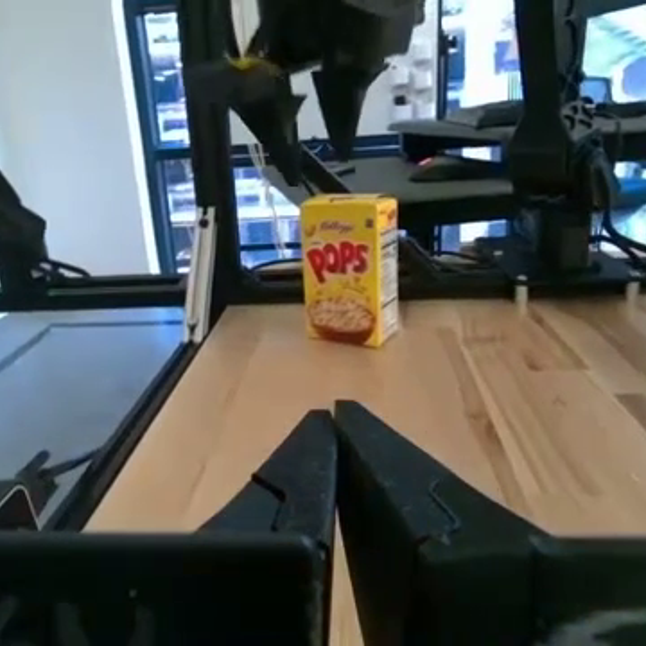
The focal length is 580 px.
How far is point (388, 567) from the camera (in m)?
0.068
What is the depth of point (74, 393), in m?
2.416
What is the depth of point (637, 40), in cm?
321.9
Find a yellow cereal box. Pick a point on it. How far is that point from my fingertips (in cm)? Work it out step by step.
Where the fingertips would meet: at (334, 422), depth ≈ 10.9 cm
Yellow cereal box: at (350, 234), depth ≈ 48.2 cm
Forward = object depth − fingertip depth = 48.2 − 10.9 = 37.3 cm
Right of the fingertips ≈ 4.9 cm
Down from the fingertips ≈ -9.3 cm
Total distance = √(forward² + right² + down²) = √(37.3² + 4.9² + (-9.3)²) = 38.8 cm
